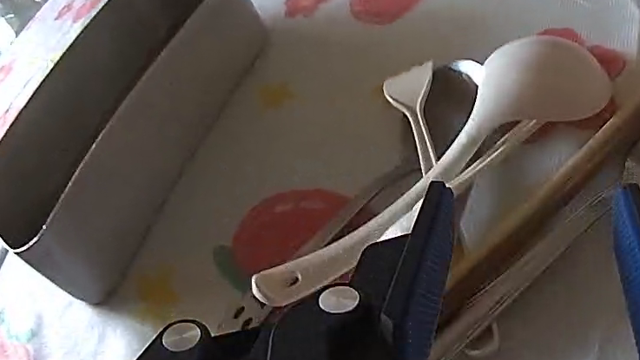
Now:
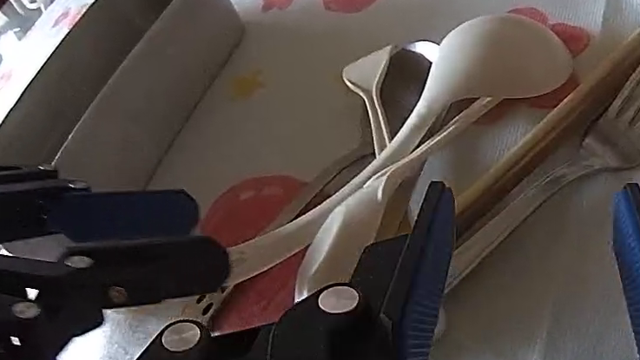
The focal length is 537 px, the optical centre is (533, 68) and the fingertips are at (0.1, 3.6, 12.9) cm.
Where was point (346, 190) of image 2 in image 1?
[395, 209]
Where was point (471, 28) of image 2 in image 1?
[514, 49]
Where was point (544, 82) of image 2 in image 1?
[587, 106]
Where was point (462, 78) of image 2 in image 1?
[509, 100]
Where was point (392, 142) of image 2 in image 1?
[439, 162]
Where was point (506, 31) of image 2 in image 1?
[549, 54]
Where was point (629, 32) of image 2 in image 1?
out of view
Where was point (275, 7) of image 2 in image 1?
[300, 14]
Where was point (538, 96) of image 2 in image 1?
[582, 119]
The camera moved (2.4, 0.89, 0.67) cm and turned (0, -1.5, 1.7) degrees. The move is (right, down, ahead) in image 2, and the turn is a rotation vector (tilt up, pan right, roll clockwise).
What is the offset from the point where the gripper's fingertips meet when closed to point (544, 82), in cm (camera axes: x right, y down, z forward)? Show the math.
Same point in image 1: (587, 106)
Lens distortion: small
With the camera's turn undone = (587, 106) rotated by (0, 1.5, -1.7) degrees = (602, 104)
Disparity in x = 602 - 544 = 58 px
Pixels from centre = 602 - 533 = 69 px
Depth = (focal length * move right - pixels from centre * move ahead) / disparity = (537 * 2.4 - 69 * 0.67) / 58 = (1288.8 - 46.23) / 58 = 1242.57 / 58 = 21.4 cm
Right of the camera = (x - centre x) * depth / focal length = (544 - 533) * 21.4 / 537 = 0.4 cm
Down from the camera = (y - centre y) * depth / focal length = (82 - 68) * 21.4 / 537 = 0.6 cm
Offset = (right, down, depth) - fingertips = (0.4, 0.6, 21.4) - (0.1, 3.6, 12.9) = (0.3, -3.0, 8.5) cm
If I closed now, would that point be between the fingertips? no
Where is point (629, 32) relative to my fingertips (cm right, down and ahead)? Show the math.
Same point in image 1: out of view, so can't triangulate
Depth by eye ≈ 23.7 cm
Right of the camera = (x - centre x) * depth / focal length = (629 - 533) * 23.7 / 537 = 4.2 cm
Down from the camera = (y - centre y) * depth / focal length = (32 - 68) * 23.7 / 537 = -1.6 cm
Offset = (right, down, depth) - fingertips = (4.2, -1.6, 23.7) - (0.1, 3.6, 12.9) = (4.1, -5.2, 10.8) cm
If I closed now, would that point be between the fingertips? no
